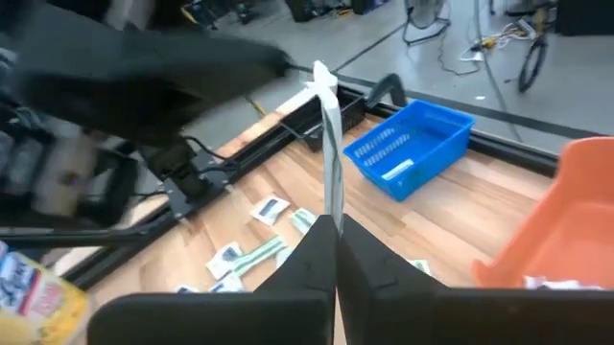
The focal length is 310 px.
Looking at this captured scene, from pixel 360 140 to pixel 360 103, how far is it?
0.139 meters

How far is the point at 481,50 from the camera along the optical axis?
7.301ft

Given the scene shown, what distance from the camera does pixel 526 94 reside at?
5.599 ft

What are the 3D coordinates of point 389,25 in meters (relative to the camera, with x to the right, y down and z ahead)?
(0.912, -1.602, 3.329)

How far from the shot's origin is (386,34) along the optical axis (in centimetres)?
316.3

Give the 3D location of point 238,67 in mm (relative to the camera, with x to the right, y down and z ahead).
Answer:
(-17, -28, 82)

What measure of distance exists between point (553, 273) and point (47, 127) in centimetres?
38.8

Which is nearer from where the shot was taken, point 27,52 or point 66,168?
point 27,52

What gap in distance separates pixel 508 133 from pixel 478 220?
1470 millimetres

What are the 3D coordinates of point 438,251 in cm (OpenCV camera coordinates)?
(15.4, 8.9, 35.4)

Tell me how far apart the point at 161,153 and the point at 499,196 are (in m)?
0.525

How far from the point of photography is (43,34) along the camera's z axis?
97 mm

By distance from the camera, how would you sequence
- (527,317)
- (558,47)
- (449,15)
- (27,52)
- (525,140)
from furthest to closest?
1. (449,15)
2. (558,47)
3. (525,140)
4. (27,52)
5. (527,317)

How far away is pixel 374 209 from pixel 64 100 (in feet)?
1.272

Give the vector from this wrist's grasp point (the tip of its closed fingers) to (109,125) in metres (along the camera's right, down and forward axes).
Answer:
(-0.083, -0.037, 0.005)

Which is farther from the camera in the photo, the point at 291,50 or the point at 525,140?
the point at 291,50

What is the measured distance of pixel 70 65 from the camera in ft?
0.312

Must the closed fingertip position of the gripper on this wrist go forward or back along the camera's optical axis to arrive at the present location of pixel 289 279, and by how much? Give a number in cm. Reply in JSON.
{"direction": "back", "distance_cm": 4.7}

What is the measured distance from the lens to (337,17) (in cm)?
434.1

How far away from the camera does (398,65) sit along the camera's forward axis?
8.476ft

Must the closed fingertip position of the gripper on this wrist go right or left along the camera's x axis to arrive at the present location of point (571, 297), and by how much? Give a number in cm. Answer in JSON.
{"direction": "right", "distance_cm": 2.0}

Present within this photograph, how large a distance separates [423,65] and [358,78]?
54.8 centimetres

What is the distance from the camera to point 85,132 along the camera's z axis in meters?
0.123

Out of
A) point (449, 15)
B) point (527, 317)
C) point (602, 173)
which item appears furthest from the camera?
point (449, 15)

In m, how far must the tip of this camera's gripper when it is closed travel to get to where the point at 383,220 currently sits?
0.325

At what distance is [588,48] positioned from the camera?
69.81 inches

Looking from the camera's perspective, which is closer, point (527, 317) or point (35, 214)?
point (527, 317)
